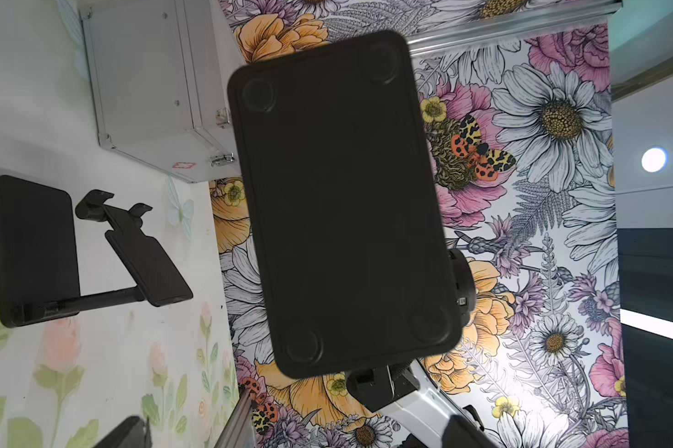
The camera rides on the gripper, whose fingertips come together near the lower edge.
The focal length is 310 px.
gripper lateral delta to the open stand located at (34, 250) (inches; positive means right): -8.9
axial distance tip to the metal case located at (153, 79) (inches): 13.9
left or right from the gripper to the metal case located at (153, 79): left
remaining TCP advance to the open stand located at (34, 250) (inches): 7.0
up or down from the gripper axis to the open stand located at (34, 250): down
